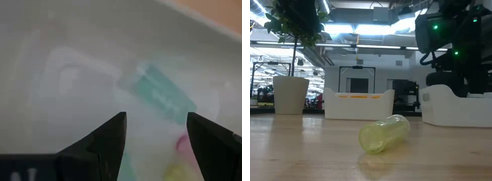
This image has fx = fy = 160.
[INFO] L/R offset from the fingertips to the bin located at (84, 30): left: 5.8cm
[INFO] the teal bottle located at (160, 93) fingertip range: 4.5cm
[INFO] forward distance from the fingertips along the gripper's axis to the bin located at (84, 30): 4.2cm
